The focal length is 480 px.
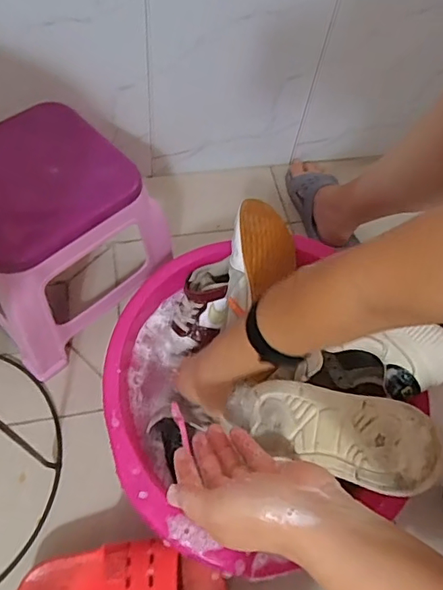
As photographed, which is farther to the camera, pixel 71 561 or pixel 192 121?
pixel 192 121

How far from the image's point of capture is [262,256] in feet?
2.116

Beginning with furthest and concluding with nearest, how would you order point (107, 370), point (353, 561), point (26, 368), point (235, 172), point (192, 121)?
point (235, 172), point (192, 121), point (26, 368), point (107, 370), point (353, 561)

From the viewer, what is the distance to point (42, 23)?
64.7 cm

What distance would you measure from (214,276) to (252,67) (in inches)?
14.50

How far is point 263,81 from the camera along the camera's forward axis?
0.805 metres

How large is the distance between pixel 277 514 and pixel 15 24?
69.7 centimetres

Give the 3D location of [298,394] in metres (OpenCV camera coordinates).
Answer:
(0.092, 0.115, 0.605)

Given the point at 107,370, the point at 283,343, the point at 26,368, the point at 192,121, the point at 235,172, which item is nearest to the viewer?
the point at 283,343

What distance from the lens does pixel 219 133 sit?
90.5 cm

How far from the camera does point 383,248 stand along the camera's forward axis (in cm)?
33.3

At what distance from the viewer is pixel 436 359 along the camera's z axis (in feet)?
1.792

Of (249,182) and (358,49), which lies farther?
(249,182)

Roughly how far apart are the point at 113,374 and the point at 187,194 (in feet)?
1.645

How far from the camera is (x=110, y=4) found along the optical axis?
63.0 centimetres

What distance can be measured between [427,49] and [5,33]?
715 mm

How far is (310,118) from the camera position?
0.918 m

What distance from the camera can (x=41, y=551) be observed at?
67.5cm

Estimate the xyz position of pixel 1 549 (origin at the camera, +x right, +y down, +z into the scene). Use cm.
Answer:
(-28.6, 32.2, 67.1)

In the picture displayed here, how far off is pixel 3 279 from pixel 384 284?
46.3 centimetres

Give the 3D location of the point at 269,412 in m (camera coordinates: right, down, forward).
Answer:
(0.058, 0.139, 0.618)

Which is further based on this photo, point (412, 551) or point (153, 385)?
point (153, 385)

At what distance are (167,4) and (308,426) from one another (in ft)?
1.955
